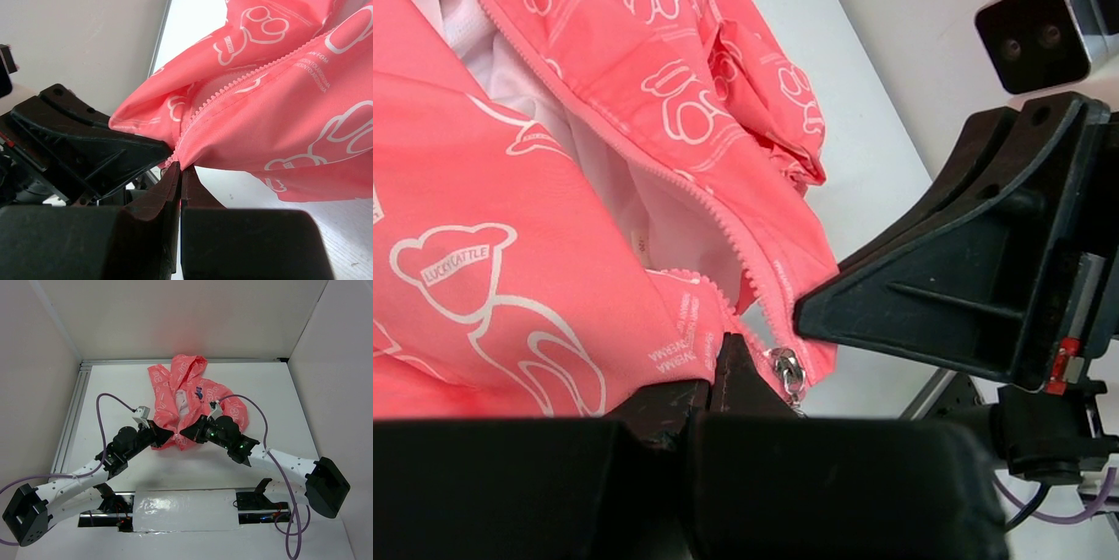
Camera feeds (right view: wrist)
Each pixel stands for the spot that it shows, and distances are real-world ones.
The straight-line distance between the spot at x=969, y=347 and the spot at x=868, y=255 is five centimetres.
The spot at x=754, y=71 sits thirty-nine centimetres from the camera.
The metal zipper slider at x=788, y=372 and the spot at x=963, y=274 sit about seven centimetres from each other.
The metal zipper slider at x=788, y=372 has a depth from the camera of fifteen centimetres.
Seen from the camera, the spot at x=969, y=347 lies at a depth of eighteen centimetres.
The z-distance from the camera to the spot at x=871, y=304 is seventeen centimetres.
